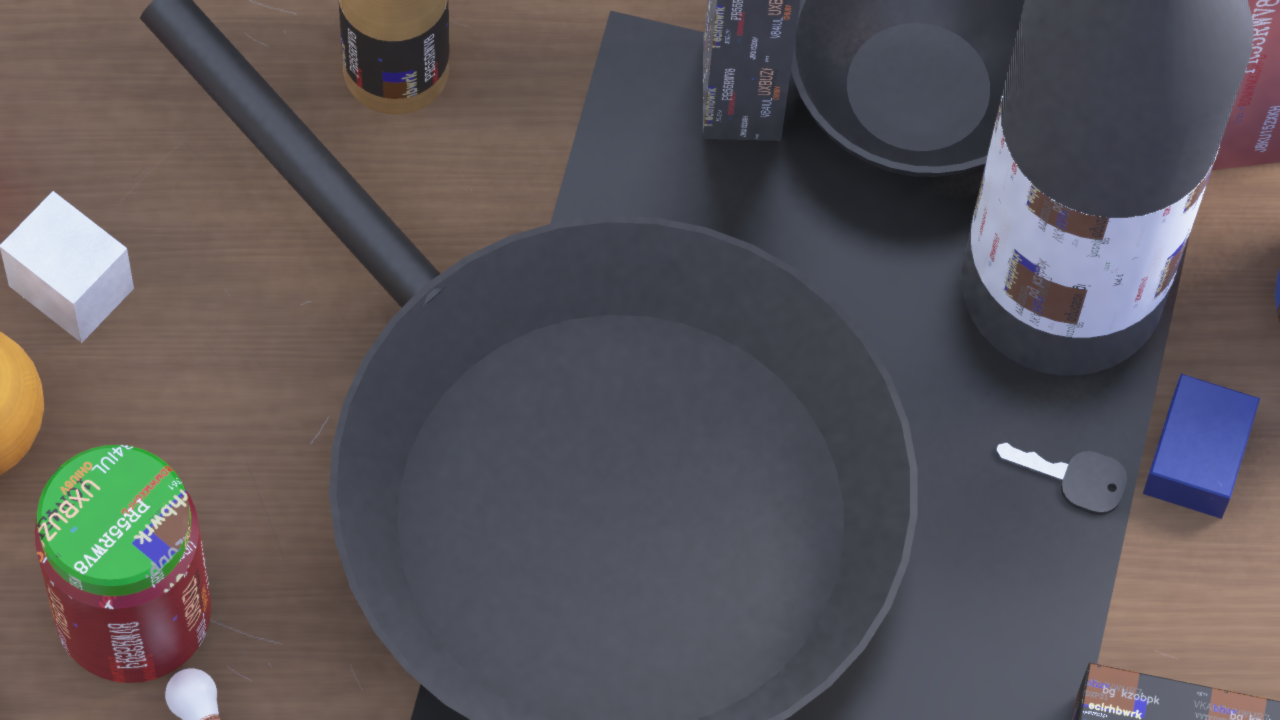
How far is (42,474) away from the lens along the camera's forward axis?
182.9 centimetres

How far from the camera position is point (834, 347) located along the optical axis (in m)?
1.827

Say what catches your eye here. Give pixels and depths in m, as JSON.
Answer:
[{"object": "block", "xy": [1201, 446], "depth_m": 1.825}, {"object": "jar", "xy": [123, 563], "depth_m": 1.694}]

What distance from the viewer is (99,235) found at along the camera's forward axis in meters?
1.829

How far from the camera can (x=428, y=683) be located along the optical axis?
1.749 meters

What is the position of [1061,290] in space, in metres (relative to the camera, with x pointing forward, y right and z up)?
(1.787, 0.172, 0.028)

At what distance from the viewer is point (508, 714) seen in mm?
1771

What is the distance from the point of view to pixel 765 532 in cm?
182.4

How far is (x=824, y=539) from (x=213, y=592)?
25.4 cm

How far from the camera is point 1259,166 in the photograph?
75.00 inches

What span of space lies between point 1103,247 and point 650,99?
25.2cm

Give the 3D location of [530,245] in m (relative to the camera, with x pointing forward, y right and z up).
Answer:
(1.833, -0.046, 0.048)

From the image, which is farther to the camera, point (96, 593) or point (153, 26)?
point (153, 26)

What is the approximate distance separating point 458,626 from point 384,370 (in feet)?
0.361

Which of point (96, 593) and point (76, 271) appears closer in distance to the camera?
point (96, 593)

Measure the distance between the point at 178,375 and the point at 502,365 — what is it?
0.136 meters

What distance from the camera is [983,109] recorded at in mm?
1907

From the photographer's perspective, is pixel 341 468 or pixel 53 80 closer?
pixel 341 468
